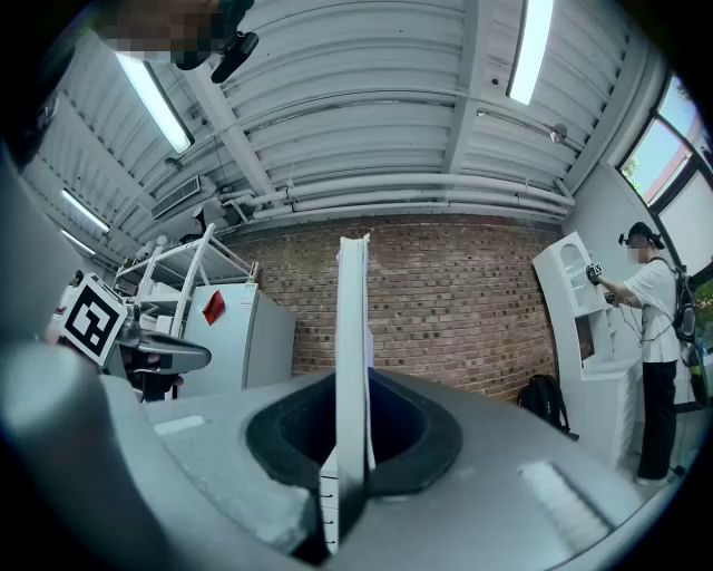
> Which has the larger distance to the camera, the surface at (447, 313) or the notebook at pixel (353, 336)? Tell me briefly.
The surface at (447, 313), I'd say.
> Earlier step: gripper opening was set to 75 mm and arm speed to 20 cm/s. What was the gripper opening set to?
The gripper opening was set to 75 mm.
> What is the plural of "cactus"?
Cacti or cactuses.
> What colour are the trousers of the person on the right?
The person's trousers are black.
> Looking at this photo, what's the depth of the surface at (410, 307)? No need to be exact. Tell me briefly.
About 1.3m from the camera.
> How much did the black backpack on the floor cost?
Can't tell from a photo.
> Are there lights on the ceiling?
Yes, there are several long lights on the ceiling.
